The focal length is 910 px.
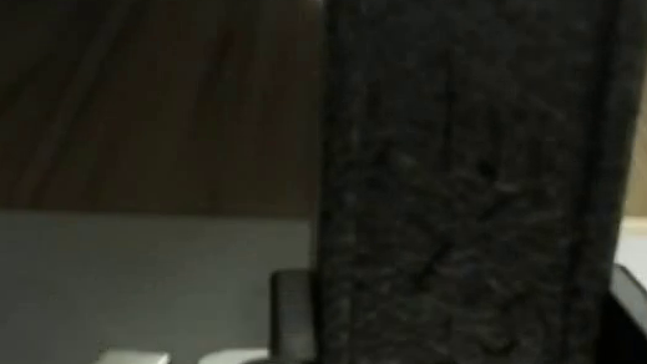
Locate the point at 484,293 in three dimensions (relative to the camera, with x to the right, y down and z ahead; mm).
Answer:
(27, 19, 155)

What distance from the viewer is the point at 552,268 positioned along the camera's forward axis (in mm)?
154

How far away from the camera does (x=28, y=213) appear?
0.416m

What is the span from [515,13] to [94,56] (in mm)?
455

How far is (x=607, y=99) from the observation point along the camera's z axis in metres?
0.145

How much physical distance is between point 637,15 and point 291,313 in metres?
0.070

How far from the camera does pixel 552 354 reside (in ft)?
0.516

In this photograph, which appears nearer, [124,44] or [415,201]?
[415,201]

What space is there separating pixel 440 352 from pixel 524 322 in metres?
0.015

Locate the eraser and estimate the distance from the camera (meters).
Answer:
(496, 30), 0.145 meters

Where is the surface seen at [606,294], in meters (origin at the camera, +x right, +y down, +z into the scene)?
(0.047, 0.019, 0.153)

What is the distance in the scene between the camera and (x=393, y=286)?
0.509ft

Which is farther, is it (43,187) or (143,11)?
(143,11)

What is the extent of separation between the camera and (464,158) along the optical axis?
150 mm

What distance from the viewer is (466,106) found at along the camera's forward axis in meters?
0.148

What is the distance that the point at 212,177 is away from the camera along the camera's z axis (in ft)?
1.476

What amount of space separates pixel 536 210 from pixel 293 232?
266 mm

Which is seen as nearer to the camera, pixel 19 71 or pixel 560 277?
pixel 560 277
